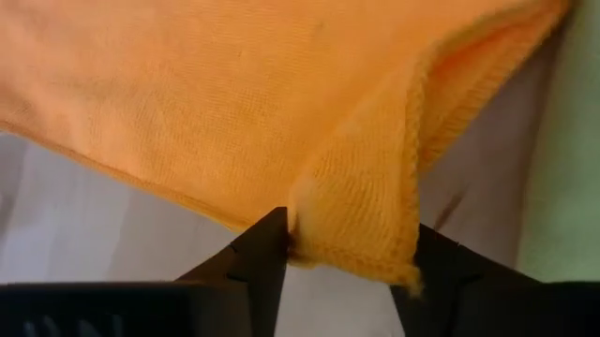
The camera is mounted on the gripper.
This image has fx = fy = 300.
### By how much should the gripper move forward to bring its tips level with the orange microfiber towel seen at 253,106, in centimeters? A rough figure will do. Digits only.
4

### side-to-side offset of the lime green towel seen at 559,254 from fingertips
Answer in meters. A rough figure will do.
0.07 right

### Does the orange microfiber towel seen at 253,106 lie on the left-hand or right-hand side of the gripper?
left

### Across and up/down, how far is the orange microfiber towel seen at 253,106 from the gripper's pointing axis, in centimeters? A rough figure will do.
3 left, 4 up

